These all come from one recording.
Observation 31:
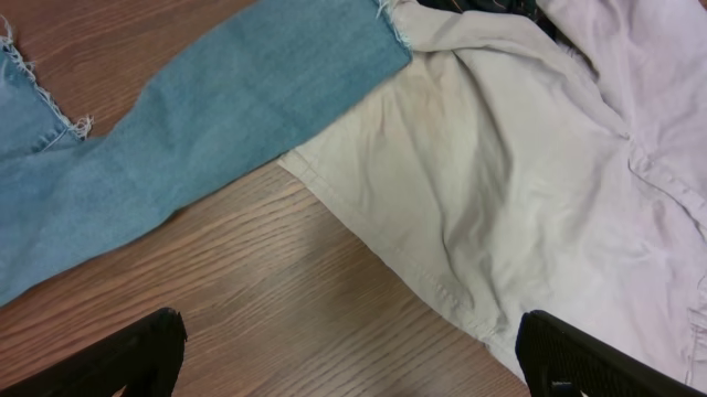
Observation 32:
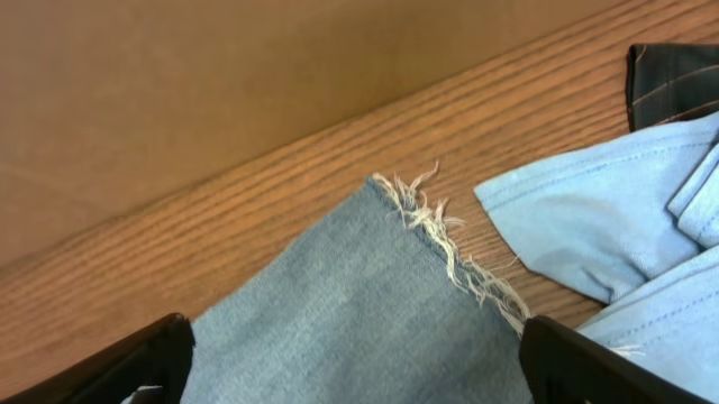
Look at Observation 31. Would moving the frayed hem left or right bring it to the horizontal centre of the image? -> right
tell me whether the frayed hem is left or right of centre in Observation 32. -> right
